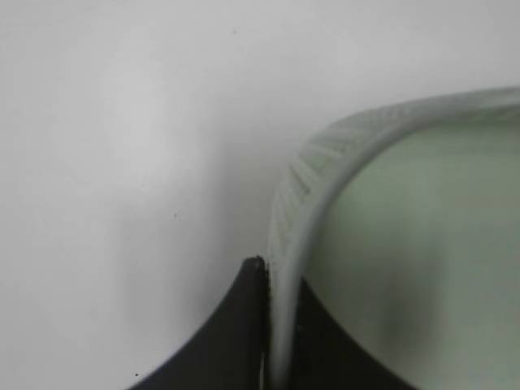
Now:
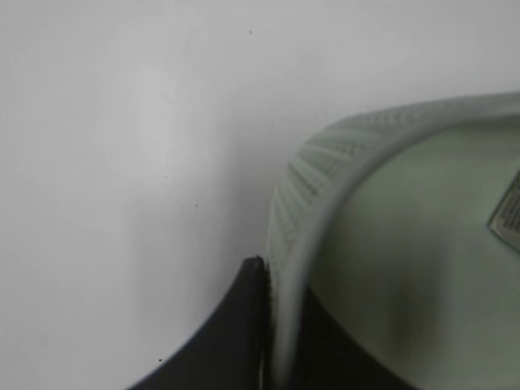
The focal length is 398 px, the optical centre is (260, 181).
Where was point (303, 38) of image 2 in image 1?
[298, 41]
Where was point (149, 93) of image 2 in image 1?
[130, 96]
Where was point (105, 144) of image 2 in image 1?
[81, 151]
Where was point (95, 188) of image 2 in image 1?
[70, 198]
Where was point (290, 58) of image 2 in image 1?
[284, 61]
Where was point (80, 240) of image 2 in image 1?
[54, 254]
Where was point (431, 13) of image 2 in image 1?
[434, 16]
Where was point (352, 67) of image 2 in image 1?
[349, 72]
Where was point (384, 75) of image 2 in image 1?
[384, 81]
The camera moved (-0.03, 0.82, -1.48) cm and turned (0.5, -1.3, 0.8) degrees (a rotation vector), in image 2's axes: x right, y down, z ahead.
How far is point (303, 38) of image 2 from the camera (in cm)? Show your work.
Match in image 1: (298, 41)
Lens distortion: small
With the camera's turn undone = (298, 41) rotated by (-0.5, 1.3, -0.8) degrees = (305, 44)
Parallax in y = 44 − 38 = 6 px, too small to triangulate
Estimated depth ≈ 21.8 cm
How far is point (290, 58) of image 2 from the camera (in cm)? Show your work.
Match in image 1: (284, 61)
Lens distortion: small
With the camera's turn undone = (284, 61) rotated by (-0.5, 1.3, -0.8) degrees = (291, 64)
Parallax in y = 64 − 58 = 6 px, too small to triangulate
Estimated depth ≈ 21.8 cm
